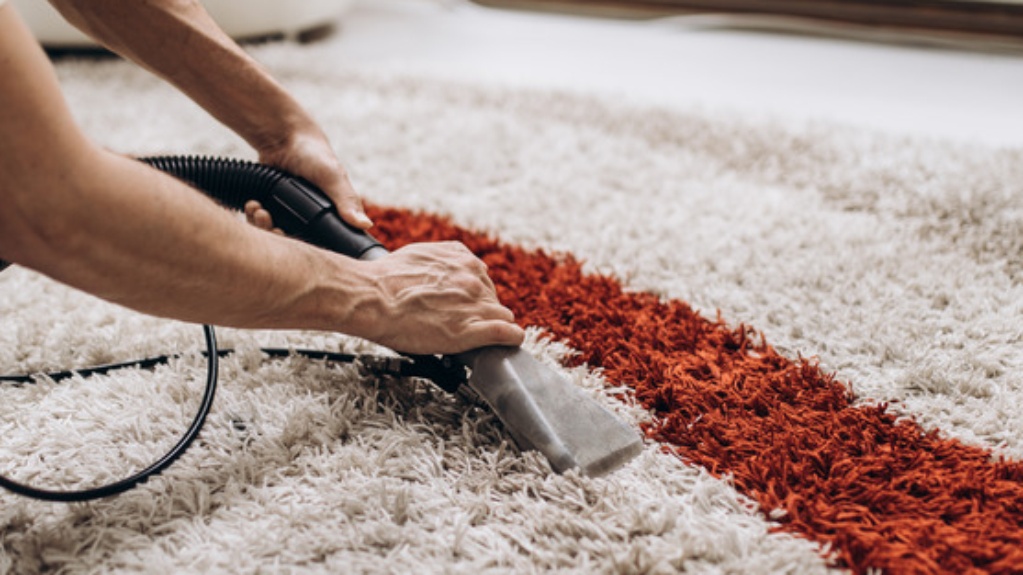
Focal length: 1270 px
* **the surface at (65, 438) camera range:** 85cm
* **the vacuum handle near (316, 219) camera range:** 92cm
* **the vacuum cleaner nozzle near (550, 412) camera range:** 83cm
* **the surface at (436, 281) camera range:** 86cm
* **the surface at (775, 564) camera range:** 73cm
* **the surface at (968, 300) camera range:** 104cm
